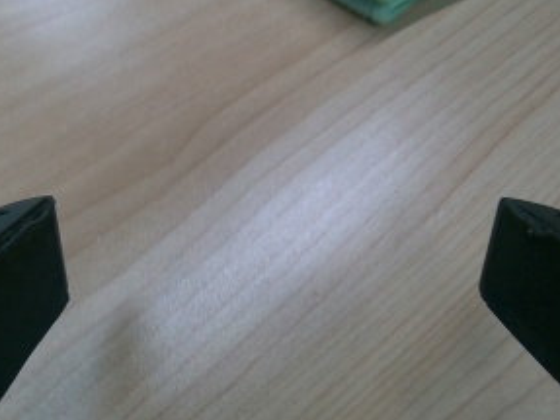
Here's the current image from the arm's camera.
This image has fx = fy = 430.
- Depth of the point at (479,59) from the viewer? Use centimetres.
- About 17.4 centimetres.
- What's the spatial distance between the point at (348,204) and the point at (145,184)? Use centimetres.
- About 6.6 centimetres.
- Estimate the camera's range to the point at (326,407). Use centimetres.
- About 11.1 centimetres.
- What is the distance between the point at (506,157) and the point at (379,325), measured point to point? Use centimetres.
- About 7.7 centimetres.
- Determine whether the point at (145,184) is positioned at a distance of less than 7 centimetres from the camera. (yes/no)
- No.
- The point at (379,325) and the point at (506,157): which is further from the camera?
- The point at (506,157).
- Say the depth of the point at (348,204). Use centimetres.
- About 13.9 centimetres.
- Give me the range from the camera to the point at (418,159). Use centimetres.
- About 14.9 centimetres.
